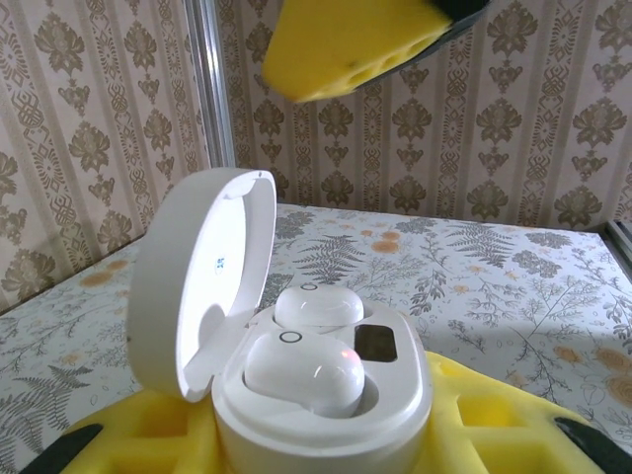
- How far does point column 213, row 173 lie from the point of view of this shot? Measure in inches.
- 2.7 inches
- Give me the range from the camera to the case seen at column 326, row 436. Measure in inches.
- 2.1 inches
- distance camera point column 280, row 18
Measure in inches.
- 4.9 inches
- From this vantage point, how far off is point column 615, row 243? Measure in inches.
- 22.1 inches
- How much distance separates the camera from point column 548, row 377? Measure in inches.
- 13.2 inches
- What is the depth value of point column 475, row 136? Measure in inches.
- 25.5 inches
